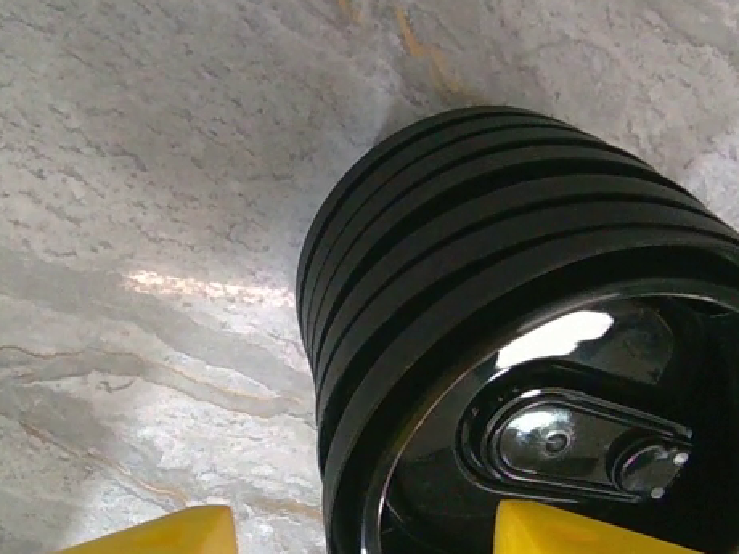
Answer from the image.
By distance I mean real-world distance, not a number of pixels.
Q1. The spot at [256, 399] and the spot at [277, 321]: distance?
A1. Straight line: 2.6cm.

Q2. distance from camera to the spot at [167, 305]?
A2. Approximately 16.8cm.

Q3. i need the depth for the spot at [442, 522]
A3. It's roughly 12.5cm from the lens.

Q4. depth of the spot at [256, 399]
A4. Maybe 18.4cm.

